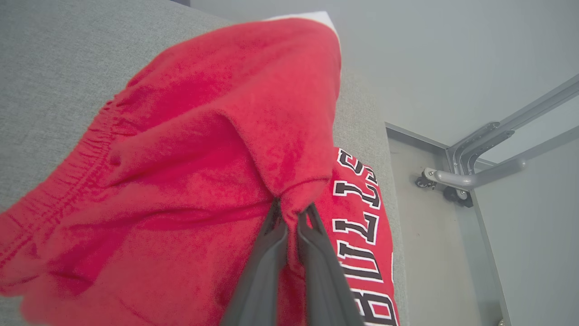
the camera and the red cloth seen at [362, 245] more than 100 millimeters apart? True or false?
true
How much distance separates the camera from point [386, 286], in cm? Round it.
17 centimeters or so.
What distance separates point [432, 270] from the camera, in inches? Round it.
The depth is 25 inches.
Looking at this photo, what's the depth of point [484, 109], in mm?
Depth: 648 millimeters.
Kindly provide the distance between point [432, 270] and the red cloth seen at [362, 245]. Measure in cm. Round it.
It comes to 61 centimeters.
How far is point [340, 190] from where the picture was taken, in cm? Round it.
I'd say 18 centimeters.
